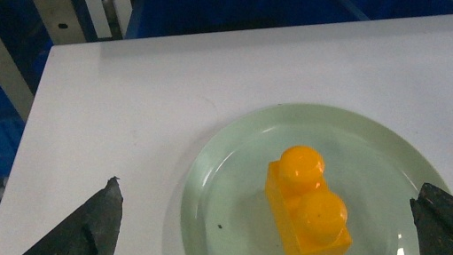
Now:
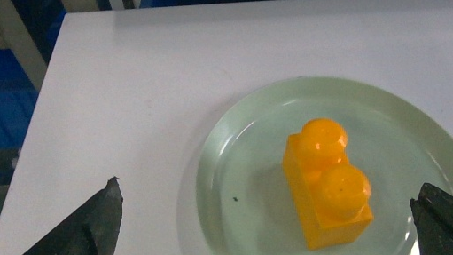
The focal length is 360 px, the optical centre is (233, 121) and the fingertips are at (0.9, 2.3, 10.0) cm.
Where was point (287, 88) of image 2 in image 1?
[267, 115]
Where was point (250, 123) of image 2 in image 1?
[232, 150]
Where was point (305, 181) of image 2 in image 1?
[286, 207]
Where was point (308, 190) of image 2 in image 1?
[289, 216]
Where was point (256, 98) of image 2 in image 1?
[238, 126]
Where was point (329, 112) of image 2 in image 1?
[307, 138]
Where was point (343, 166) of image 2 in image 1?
[321, 192]
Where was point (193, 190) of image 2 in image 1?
[178, 219]
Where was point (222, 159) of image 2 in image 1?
[206, 187]
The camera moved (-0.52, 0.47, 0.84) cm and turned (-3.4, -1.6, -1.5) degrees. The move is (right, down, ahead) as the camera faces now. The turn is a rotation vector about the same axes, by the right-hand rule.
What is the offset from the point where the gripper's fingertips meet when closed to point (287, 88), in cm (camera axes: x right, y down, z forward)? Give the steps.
Match in image 1: (267, 115)
Lens distortion: small
Without the rotation = (267, 115) rotated by (3.4, 1.6, 1.5) degrees = (278, 95)
Shift in x = 278 − 287 = -9 px, too small to triangulate
Estimated depth ≈ 28.5 cm
Right of the camera = (x − centre x) × depth / focal length = (287 − 233) × 28.5 / 360 = 4.3 cm
Down from the camera = (y − centre y) × depth / focal length = (88 − 121) × 28.5 / 360 = -2.6 cm
From the fingertips = (right, down, depth) − fingertips = (4.3, -2.6, 28.5) − (0.9, 2.3, 10.0) = (3.4, -4.9, 18.5) cm
Would closing now pinch that exact spot? no
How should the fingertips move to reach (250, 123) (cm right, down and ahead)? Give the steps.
Match in image 1: (232, 150)
Lens distortion: small
Without the rotation = (232, 150) rotated by (3.4, 1.6, 1.5) degrees = (242, 129)
Shift in x = 242 − 250 = -8 px, too small to triangulate
Estimated depth ≈ 27.4 cm
Right of the camera = (x − centre x) × depth / focal length = (250 − 233) × 27.4 / 360 = 1.3 cm
Down from the camera = (y − centre y) × depth / focal length = (123 − 121) × 27.4 / 360 = 0.2 cm
From the fingertips = (right, down, depth) − fingertips = (1.3, 0.2, 27.4) − (0.9, 2.3, 10.0) = (0.4, -2.1, 17.4) cm
Would closing now pinch that exact spot? no
